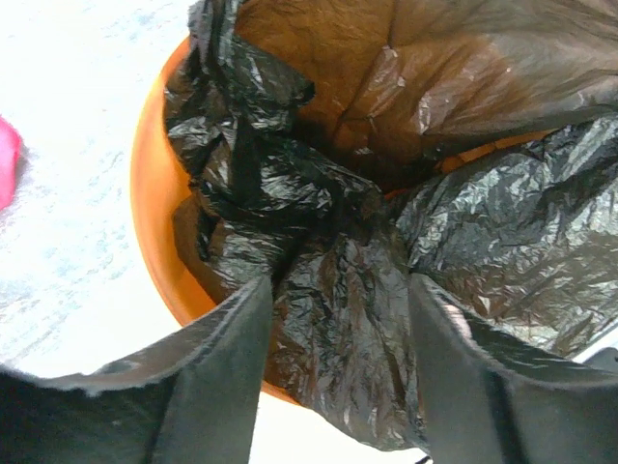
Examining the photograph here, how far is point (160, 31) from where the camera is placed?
46.5 centimetres

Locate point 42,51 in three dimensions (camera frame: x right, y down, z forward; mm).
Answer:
(-265, -181, 440)

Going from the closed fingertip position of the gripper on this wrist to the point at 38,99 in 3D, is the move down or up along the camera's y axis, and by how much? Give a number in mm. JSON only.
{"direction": "up", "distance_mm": 149}

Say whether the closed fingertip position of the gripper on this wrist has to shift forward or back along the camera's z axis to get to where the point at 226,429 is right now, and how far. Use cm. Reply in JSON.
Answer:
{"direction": "back", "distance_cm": 5.4}

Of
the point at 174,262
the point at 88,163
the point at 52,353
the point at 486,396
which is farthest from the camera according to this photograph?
the point at 88,163

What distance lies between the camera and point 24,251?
0.403 m

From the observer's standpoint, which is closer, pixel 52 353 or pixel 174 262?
pixel 174 262

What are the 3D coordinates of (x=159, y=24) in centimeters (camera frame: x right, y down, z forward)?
(-16.1, -22.5, 46.6)

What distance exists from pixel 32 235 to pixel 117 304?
0.328ft

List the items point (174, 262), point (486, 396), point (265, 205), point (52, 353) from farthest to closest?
point (52, 353) → point (265, 205) → point (174, 262) → point (486, 396)

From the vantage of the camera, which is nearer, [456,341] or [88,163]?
[456,341]

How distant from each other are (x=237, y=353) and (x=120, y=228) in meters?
0.357

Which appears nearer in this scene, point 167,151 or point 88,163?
point 167,151

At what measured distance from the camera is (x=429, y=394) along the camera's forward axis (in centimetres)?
11.6

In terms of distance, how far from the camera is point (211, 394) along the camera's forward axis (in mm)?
85

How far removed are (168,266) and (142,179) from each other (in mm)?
44

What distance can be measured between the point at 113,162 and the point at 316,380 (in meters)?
0.341

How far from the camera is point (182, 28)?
47.0 centimetres

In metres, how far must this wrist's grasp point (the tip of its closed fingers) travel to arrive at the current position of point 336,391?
0.061

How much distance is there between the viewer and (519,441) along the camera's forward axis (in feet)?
0.184

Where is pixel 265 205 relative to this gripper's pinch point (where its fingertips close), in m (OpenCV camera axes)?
(-0.037, -0.035, 0.108)

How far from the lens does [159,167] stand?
22.4 centimetres

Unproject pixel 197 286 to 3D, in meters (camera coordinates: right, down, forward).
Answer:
(-0.061, 0.030, 0.237)

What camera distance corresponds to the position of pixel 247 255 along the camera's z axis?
0.798 ft

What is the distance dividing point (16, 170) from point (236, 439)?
417mm

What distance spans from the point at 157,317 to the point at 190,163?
0.218m

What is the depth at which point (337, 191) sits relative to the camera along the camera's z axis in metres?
0.260
